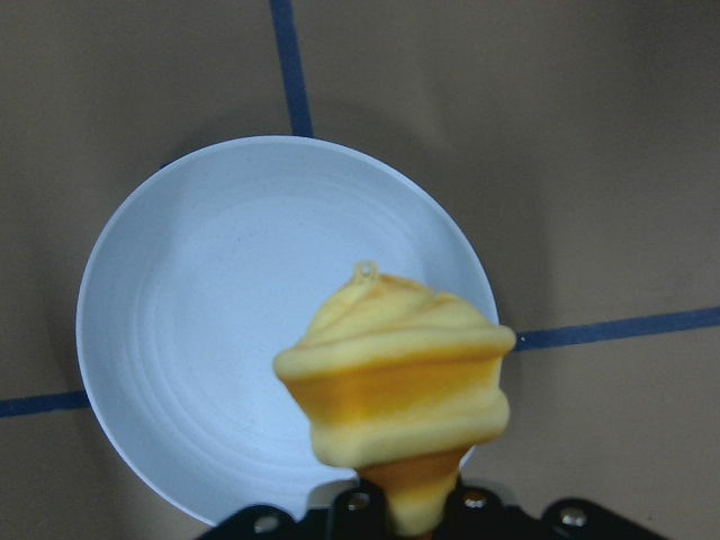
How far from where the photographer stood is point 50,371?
0.922 ft

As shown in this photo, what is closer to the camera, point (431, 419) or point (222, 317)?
point (431, 419)

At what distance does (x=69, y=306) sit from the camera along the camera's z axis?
27.3cm

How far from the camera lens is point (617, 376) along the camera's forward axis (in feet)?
0.874

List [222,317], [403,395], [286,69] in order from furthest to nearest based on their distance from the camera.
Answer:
1. [222,317]
2. [286,69]
3. [403,395]

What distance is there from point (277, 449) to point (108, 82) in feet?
0.662

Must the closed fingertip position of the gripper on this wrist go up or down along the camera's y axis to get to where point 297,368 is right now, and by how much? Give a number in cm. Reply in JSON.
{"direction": "up", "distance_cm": 3.5}

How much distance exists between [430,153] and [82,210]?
6.90 inches

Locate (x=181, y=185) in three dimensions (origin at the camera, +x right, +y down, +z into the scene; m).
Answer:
(-0.082, -0.039, 0.238)

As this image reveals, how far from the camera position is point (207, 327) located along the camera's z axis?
268 millimetres

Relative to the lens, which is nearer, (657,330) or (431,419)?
(431,419)

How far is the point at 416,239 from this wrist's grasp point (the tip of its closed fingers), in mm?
114

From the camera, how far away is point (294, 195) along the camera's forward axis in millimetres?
251

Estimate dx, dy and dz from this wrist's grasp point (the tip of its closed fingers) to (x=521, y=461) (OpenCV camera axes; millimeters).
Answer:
(73, 44, 117)

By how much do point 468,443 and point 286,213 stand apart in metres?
0.163

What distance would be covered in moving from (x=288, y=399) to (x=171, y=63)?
0.175 meters

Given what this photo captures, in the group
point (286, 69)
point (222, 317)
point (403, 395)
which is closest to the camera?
point (403, 395)

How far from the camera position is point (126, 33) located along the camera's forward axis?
245 mm

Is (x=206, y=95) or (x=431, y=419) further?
(x=206, y=95)

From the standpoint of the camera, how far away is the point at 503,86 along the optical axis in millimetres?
242

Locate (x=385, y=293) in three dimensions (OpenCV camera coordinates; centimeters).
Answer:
(0.6, 0.6, 12.8)

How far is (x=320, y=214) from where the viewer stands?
253 mm

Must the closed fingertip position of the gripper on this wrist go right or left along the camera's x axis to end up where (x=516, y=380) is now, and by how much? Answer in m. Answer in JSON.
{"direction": "right", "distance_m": 0.068}

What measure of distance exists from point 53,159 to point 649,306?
0.304 metres

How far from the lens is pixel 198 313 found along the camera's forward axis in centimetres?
26.7

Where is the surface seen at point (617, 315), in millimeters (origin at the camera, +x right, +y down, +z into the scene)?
(127, 23, 260)

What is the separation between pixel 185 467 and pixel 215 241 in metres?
0.117
